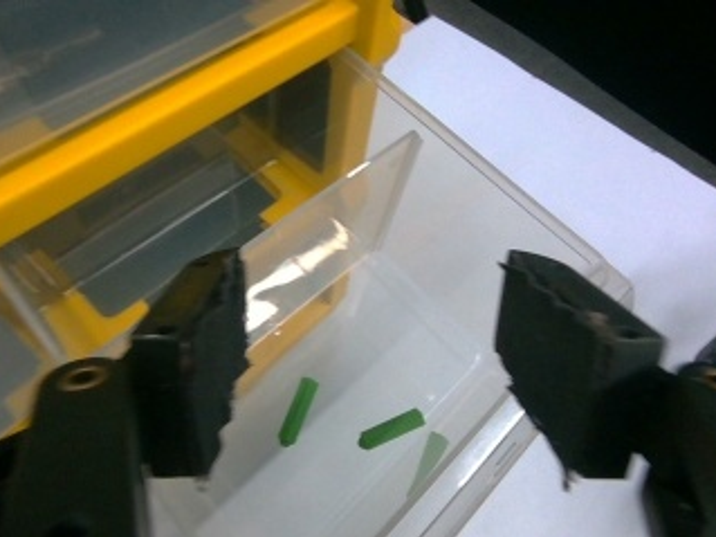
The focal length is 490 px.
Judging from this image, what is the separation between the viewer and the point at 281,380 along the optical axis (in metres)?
0.301

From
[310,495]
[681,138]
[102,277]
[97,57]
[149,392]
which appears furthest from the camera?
[681,138]

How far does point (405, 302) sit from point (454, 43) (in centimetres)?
37.8

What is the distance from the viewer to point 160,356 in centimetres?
6.6

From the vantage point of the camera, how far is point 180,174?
0.714 ft

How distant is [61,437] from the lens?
5.4cm

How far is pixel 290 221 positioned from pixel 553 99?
0.411 metres

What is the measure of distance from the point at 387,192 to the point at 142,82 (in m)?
0.086

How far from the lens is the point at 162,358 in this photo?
6.6cm

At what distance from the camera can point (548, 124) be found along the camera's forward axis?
1.456 feet

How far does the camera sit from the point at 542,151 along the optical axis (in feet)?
1.398

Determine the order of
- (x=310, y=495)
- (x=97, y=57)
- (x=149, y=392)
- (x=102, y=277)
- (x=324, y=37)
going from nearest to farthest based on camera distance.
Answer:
(x=149, y=392) < (x=97, y=57) < (x=324, y=37) < (x=102, y=277) < (x=310, y=495)

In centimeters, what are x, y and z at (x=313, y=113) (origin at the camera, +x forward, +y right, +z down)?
(18.8, -1.8, -6.0)

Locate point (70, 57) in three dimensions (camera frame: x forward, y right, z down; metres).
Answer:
(0.097, -0.060, -0.044)

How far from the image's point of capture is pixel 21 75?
0.092 meters

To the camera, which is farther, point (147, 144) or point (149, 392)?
point (147, 144)

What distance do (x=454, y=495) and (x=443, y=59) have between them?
0.453m

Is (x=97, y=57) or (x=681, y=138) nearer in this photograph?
(x=97, y=57)

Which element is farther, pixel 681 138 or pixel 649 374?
pixel 681 138

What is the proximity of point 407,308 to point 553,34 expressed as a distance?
1.444 m

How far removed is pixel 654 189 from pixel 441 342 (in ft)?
1.050

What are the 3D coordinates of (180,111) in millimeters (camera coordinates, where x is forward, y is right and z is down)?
(119, -44, -39)

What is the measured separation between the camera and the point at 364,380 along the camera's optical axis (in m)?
0.308
